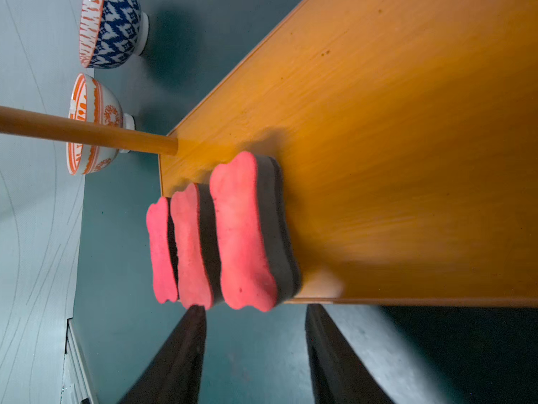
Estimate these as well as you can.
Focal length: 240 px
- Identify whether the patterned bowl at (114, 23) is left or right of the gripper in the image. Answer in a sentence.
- It's left for the patterned bowl at (114, 23).
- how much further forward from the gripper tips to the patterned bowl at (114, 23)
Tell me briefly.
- Roughly 9.1 in ahead of the tips.
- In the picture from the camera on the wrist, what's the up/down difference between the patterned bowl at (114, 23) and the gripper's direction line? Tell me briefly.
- About 4.7 in up.
